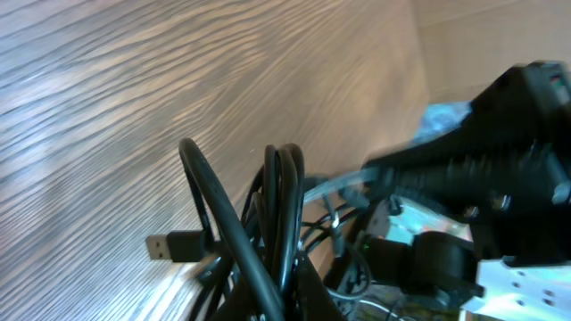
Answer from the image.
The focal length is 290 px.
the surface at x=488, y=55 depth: 687 millimeters
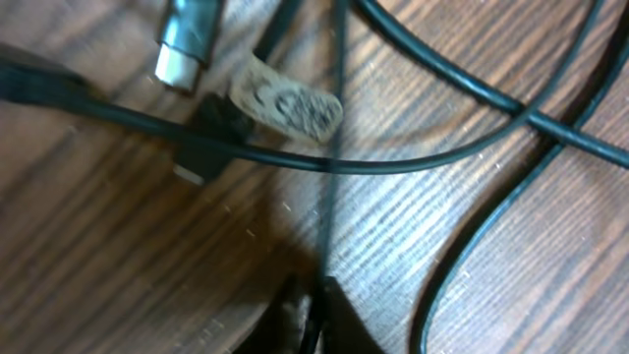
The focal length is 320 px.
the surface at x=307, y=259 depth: 98 millimeters
